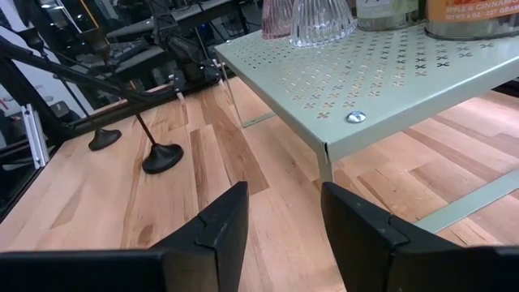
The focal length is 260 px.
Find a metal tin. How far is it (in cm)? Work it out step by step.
Location: (383, 15)
Edges: (357, 15), (419, 15)
Span in pixels = 419 - 357 = 62 px
Physical span ~ 5.3 cm
Distance = focal length * physical span / span in pixels = 260 * 5.3 / 62 = 22.2 cm
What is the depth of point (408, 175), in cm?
27.0
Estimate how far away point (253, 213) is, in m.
0.285
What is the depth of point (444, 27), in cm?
17.8
